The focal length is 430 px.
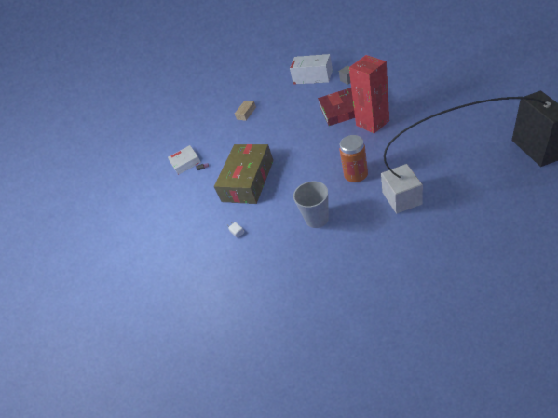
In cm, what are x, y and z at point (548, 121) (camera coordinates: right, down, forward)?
(60.8, -19.8, 98.8)

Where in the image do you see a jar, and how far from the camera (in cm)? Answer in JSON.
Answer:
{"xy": [353, 158], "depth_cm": 111.1}

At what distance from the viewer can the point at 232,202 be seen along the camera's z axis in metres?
1.24

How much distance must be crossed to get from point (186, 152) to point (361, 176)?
0.58 metres

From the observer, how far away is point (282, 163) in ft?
4.28

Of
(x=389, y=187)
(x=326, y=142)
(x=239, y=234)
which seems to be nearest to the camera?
(x=389, y=187)

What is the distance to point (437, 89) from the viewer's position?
4.467 feet

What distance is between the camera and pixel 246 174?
3.956 ft

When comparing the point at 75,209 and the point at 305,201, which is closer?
the point at 305,201

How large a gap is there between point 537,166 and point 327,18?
1.12 meters

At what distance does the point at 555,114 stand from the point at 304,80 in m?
0.81

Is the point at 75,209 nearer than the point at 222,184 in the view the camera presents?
No

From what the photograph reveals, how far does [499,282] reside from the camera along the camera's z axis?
0.90m

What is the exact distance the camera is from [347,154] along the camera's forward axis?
1.11 metres

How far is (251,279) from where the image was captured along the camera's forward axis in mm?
1052

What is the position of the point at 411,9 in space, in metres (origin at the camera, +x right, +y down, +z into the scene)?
(0.522, -0.787, 1.724)

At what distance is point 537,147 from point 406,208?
13.52 inches

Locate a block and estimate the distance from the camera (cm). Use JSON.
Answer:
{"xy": [245, 110], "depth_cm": 148.3}

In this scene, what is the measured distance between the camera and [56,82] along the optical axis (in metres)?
2.06

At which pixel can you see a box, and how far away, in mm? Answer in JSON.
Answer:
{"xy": [183, 159], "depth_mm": 1381}
